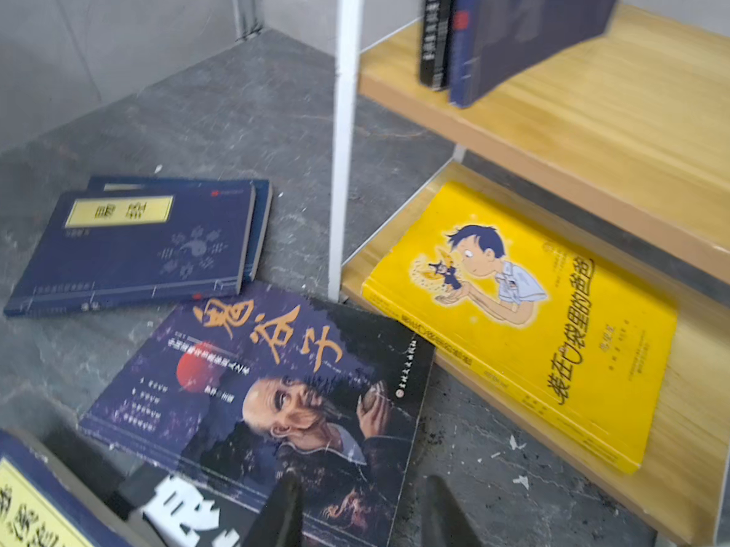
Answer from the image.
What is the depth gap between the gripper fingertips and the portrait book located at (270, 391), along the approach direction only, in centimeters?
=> approximately 15.7 cm
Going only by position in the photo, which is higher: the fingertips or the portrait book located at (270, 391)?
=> the portrait book located at (270, 391)
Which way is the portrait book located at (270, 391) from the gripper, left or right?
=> left
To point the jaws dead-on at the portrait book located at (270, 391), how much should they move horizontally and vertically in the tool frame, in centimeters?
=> 6.8 cm left; 12.0 cm down
